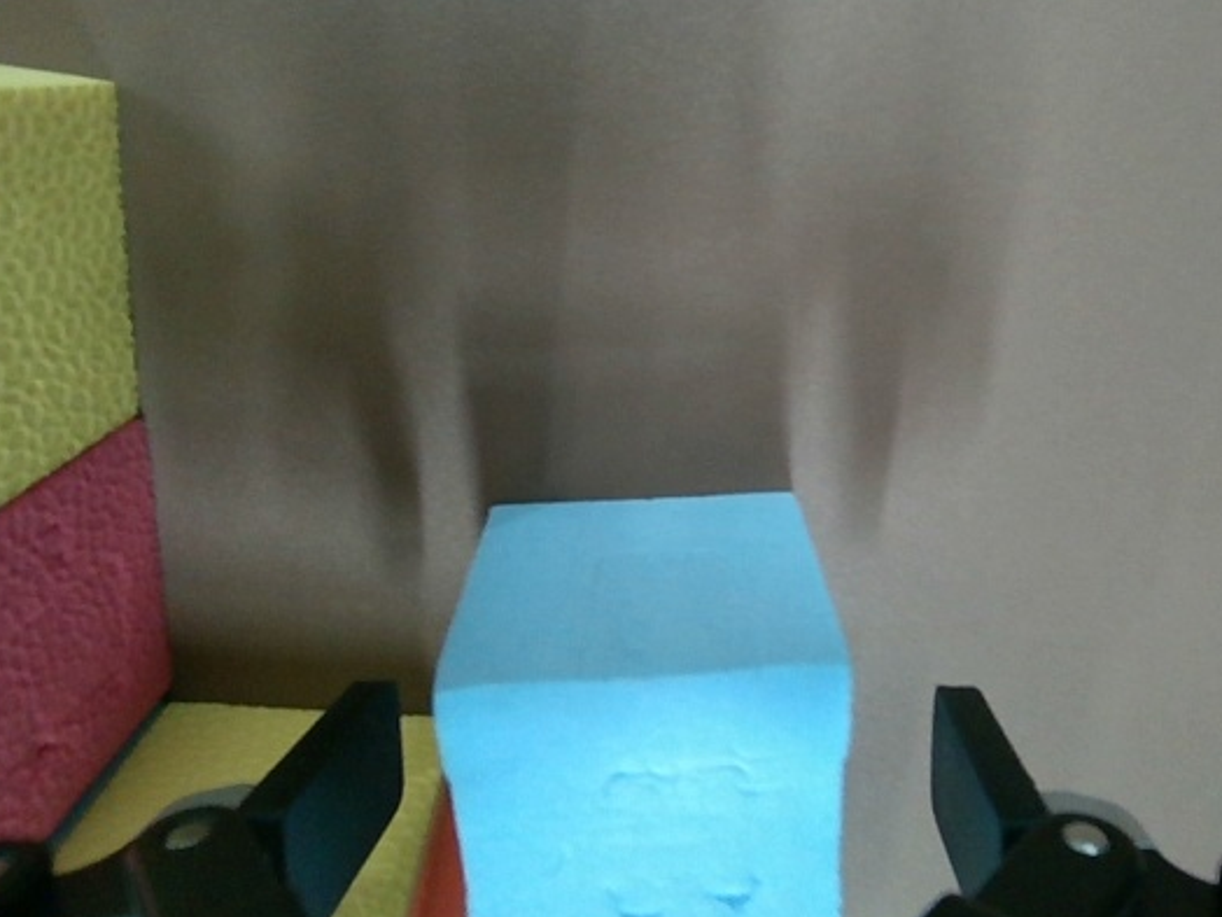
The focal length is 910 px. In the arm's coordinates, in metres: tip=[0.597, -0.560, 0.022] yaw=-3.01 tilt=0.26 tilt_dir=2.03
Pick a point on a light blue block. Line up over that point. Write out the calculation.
Light blue block: at (642, 738)
Spot straight below the gripper: (666, 736)
Error right in the picture ≈ -0.003 m
Error up in the picture ≈ 0.028 m
Picture right, in the arm's axes = (cos(yaw), sin(yaw)) = (cos(-3.01), sin(-3.01)) = (-0.991, -0.131)
Picture up, in the arm's axes = (-sin(yaw), cos(yaw)) = (0.131, -0.991)
Move = error right × picture right + error up × picture up = -0.003 × (-0.991, -0.131) + 0.028 × (0.131, -0.991) = (0.007, -0.027) m
Goal = tip + move = (0.597, -0.560) + (0.007, -0.027) = (0.604, -0.587) m
Length of the move = √(0.007² + (-0.027)²) = 0.028 m
Lined up already (within 0.02 m)? 0.028 ≥ 0.02, so no
